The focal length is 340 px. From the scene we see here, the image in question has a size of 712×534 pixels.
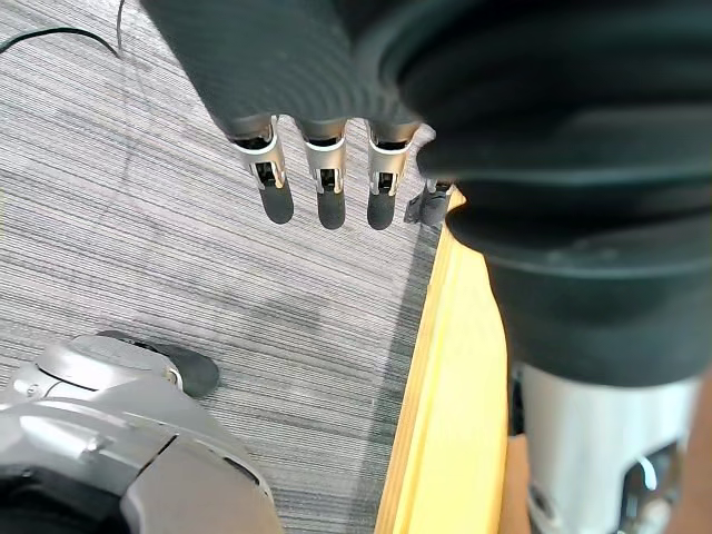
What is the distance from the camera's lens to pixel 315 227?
639 millimetres

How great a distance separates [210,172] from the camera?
1.892 feet

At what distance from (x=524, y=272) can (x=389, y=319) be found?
622mm

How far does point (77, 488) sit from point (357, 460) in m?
0.547

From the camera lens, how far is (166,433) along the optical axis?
16.0 centimetres

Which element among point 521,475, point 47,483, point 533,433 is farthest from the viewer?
point 521,475

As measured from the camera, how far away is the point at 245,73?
69 mm

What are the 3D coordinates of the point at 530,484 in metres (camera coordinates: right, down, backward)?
(0.035, 0.044, -0.071)

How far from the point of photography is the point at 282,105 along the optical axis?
0.078 m

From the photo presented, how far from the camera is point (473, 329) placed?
0.519m

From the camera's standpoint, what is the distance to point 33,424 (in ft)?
0.447

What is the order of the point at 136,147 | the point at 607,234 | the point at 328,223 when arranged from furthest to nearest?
the point at 136,147, the point at 328,223, the point at 607,234

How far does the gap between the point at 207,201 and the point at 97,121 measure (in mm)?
193

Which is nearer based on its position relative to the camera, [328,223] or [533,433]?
[533,433]

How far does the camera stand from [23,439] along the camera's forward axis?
0.131m

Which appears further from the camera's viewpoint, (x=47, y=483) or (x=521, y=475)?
(x=521, y=475)

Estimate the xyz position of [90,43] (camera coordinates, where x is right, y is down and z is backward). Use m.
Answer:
(-0.439, -0.373, -0.530)

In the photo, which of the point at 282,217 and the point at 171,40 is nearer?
the point at 171,40

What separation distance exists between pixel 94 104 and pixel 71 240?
8.66 inches

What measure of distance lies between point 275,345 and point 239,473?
41.8 cm

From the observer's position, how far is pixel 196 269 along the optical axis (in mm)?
544

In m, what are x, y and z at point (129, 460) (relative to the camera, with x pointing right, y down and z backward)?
(-0.094, 0.073, -0.133)

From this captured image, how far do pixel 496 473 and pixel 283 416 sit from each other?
1.108 ft
